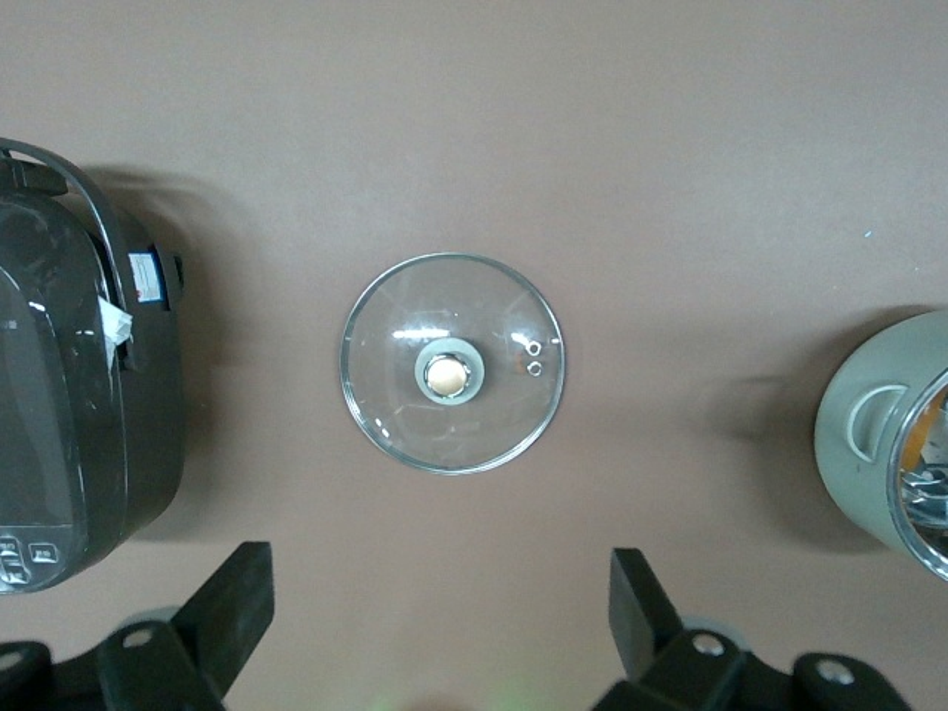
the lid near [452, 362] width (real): 23.8 cm.
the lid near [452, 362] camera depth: 55.8 cm.
